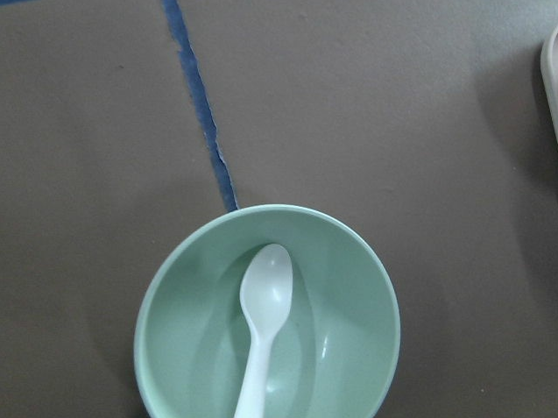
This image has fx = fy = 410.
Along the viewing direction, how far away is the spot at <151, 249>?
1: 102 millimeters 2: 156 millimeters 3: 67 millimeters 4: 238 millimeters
4: 238 millimeters
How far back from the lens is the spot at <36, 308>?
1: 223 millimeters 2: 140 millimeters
1: 223 millimeters
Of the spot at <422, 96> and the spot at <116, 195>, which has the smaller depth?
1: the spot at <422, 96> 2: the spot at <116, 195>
2: the spot at <116, 195>
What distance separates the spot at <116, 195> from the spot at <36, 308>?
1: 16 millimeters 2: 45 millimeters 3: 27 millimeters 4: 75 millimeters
4: 75 millimeters
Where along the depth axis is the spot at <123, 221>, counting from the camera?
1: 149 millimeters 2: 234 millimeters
2: 234 millimeters
